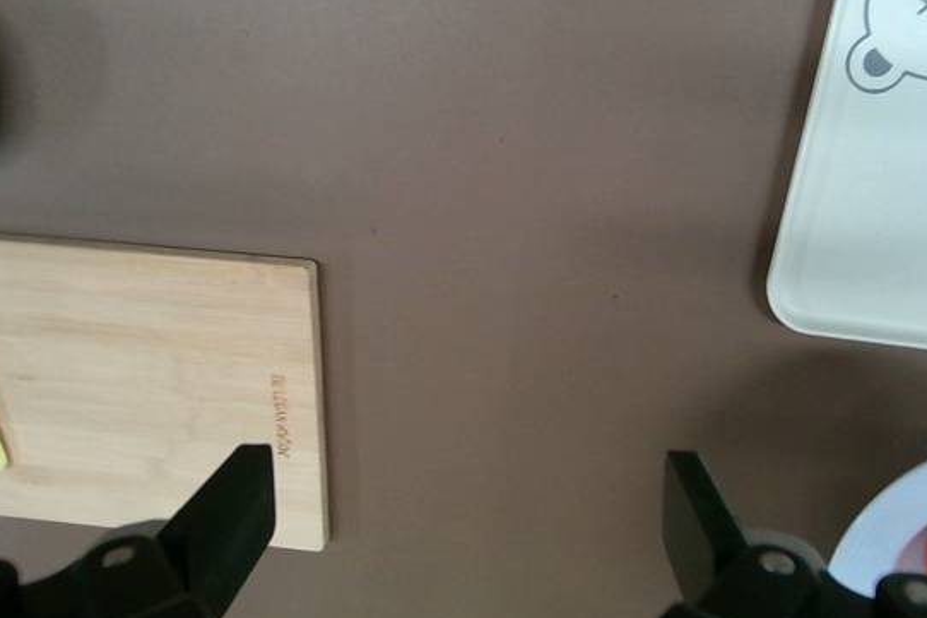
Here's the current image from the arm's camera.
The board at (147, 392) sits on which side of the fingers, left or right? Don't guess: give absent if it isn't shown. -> left
